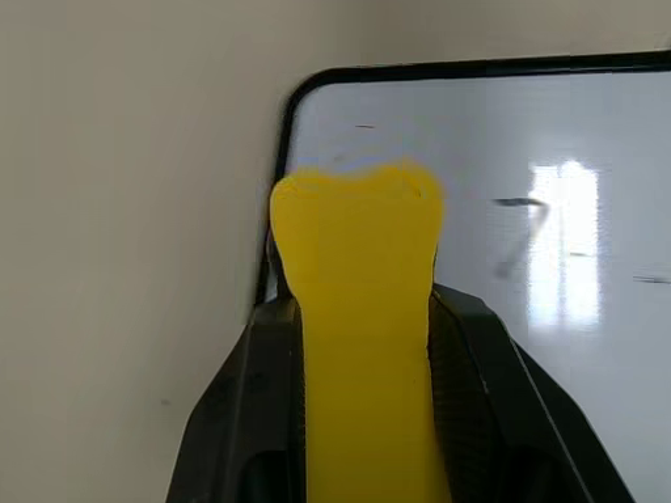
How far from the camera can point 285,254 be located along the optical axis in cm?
9.3

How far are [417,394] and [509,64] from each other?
0.08 meters

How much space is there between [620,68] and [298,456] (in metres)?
0.11

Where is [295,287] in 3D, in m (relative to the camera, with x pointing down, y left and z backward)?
(0.006, 0.007, -0.091)

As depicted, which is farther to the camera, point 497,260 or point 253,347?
point 497,260

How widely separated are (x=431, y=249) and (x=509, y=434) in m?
0.04

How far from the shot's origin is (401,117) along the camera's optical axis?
0.12 m

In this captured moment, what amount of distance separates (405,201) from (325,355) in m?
0.03

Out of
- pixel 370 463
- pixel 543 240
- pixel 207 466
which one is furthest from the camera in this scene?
pixel 543 240

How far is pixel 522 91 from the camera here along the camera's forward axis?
119 millimetres

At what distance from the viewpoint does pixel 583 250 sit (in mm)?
108

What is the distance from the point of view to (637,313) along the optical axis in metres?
0.10

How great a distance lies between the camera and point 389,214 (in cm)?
9.4

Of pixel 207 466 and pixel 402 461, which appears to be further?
pixel 402 461

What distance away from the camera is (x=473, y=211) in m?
0.11

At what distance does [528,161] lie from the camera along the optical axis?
115mm

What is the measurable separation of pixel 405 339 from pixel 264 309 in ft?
0.08

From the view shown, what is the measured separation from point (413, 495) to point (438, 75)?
0.302 feet

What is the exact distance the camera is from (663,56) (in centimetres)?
11.6

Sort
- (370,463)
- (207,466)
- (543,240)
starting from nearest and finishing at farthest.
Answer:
(207,466), (370,463), (543,240)

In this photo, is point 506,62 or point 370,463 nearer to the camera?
point 370,463

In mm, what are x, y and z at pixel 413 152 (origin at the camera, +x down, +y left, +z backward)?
(-23, -18, -119)

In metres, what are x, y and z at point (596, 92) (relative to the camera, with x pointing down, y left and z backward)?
(-0.035, -0.058, -0.116)
